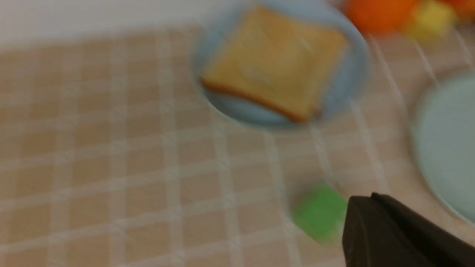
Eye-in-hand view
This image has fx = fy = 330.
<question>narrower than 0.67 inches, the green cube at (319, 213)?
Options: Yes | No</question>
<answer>No</answer>
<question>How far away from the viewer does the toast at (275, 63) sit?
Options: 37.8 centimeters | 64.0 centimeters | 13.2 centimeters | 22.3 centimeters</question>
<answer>37.8 centimeters</answer>
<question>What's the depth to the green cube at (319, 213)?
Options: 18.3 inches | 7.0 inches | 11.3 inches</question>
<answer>11.3 inches</answer>
